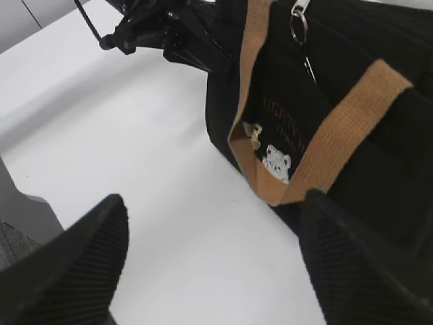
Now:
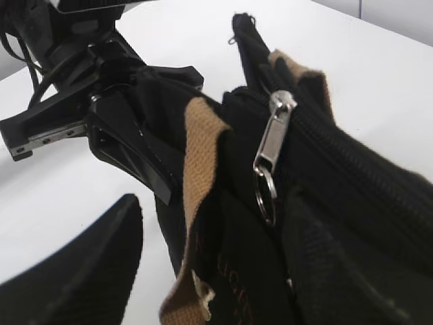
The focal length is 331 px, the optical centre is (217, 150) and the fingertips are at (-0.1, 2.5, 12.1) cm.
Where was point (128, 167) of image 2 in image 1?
[194, 62]
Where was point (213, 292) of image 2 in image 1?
[261, 127]
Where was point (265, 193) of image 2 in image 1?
[298, 29]
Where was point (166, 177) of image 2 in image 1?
[226, 57]
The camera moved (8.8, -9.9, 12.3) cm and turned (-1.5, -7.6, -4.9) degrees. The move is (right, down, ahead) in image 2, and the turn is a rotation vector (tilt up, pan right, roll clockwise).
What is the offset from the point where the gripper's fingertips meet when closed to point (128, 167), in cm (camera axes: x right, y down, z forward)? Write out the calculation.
Match in image 1: (194, 62)
Lens distortion: small
With the camera's turn undone = (194, 62) rotated by (1.5, 7.6, 4.9) degrees = (246, 53)
Shift in x = 246 − 128 = 118 px
Pixels from centre = 246 − 217 = 29 px
Depth = (focal length × move right − pixels from centre × move ahead) / shift = (331 × 8.8 − 29 × 12.3) / 118 = (2912.8 − 356.7) / 118 = 2556.1 / 118 = 21.7 cm
Right of the camera = (x − centre x) × depth / focal length = (128 − 217) × 21.7 / 331 = -5.8 cm
Down from the camera = (y − centre y) × depth / focal length = (167 − 150) × 21.7 / 331 = 1.1 cm
From the fingertips = (right, down, depth) − fingertips = (-5.8, 1.1, 21.7) − (-0.1, 2.5, 12.1) = (-5.7, -1.4, 9.6) cm
Between the fingers? no
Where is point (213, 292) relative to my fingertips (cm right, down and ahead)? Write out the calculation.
Match in image 1: (261, 127)
Lens distortion: small
With the camera's turn undone = (261, 127) rotated by (1.5, 7.6, 4.9) degrees = (309, 123)
Shift in y = 123 − 292 = -169 px
Pixels from centre = 123 − 150 = -27 px
Depth = (focal length × move down − pixels from centre × move ahead) / shift = (331 × (-9.9) − (-27) × 12.3) / (-169) = (-3276.9 − (-332.1)) / (-169) = -2944.8 / (-169) = 17.4 cm
Right of the camera = (x − centre x) × depth / focal length = (213 − 217) × 17.4 / 331 = -0.2 cm
Down from the camera = (y − centre y) × depth / focal length = (292 − 150) × 17.4 / 331 = 7.5 cm
From the fingertips = (right, down, depth) − fingertips = (-0.2, 7.5, 17.4) − (-0.1, 2.5, 12.1) = (-0.1, 5.0, 5.3) cm
Between the fingers? no
